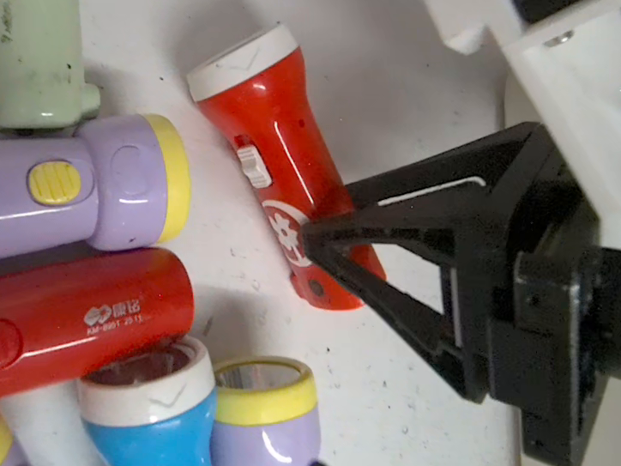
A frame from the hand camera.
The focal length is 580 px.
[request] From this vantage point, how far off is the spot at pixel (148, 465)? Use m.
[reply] approx. 0.188m
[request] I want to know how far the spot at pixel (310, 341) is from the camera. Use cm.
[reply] approx. 28.6cm
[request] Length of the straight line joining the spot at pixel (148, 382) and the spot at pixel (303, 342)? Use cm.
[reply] approx. 11.0cm
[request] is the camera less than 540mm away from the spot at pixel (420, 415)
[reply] yep
